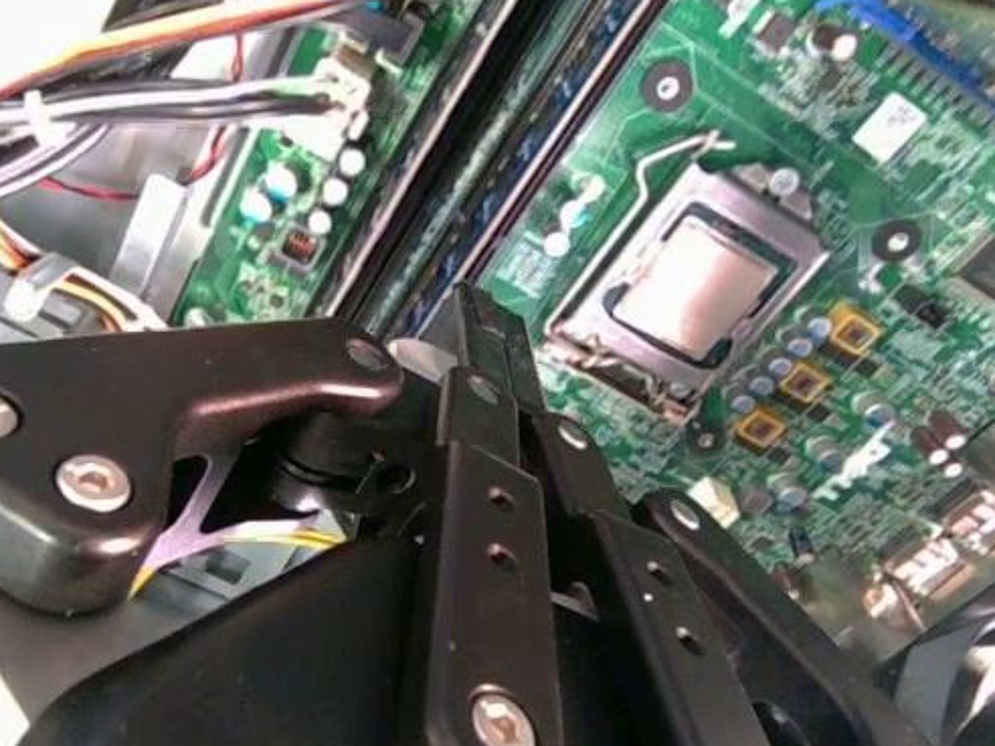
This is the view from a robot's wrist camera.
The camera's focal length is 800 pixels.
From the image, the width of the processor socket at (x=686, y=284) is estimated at 66 millimetres.
